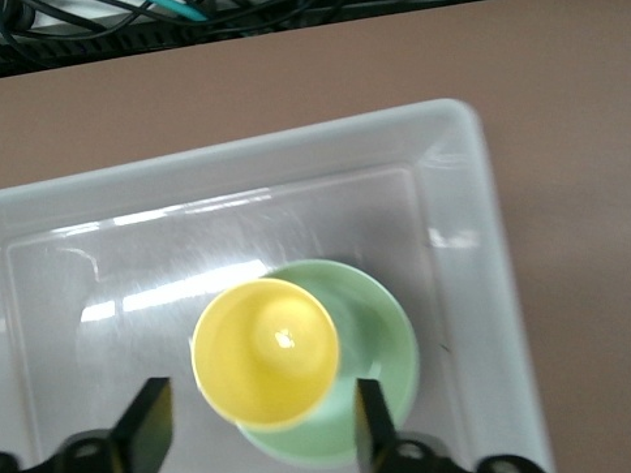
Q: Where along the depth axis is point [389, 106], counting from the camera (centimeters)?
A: 35.3 centimeters
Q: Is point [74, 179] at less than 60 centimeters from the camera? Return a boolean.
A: True
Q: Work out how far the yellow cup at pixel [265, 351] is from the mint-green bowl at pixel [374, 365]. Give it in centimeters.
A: 7.7 centimeters
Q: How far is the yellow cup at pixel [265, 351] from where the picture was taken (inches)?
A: 12.3 inches
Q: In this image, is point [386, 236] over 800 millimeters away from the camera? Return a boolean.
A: False
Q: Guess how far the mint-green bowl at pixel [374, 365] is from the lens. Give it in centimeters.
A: 34.0 centimeters
